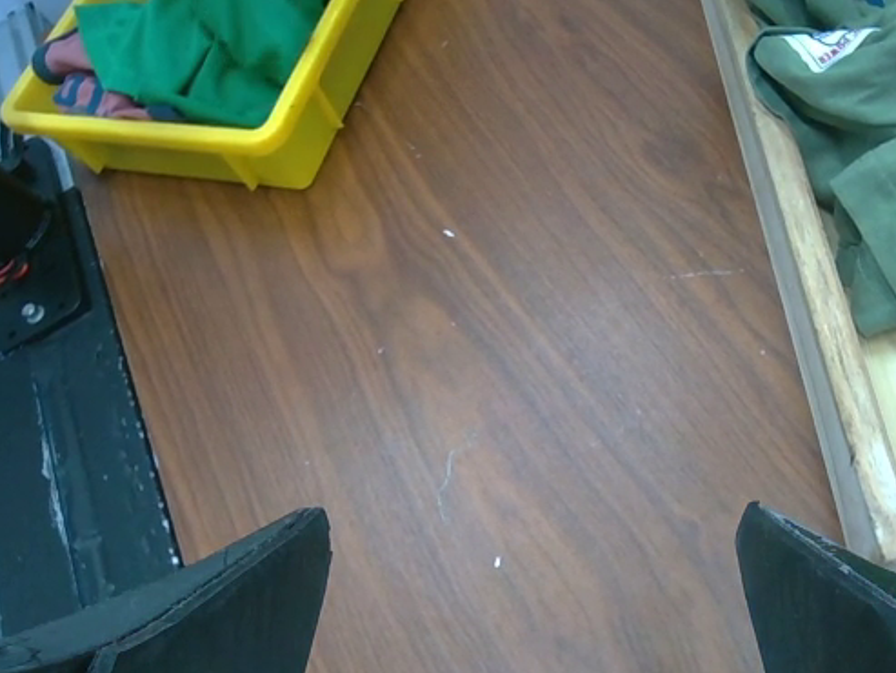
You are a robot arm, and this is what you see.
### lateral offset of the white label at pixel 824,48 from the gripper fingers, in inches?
Estimate: 5.4 inches right.

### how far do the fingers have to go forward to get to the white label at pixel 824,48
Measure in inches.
10.8 inches in the pointing direction.

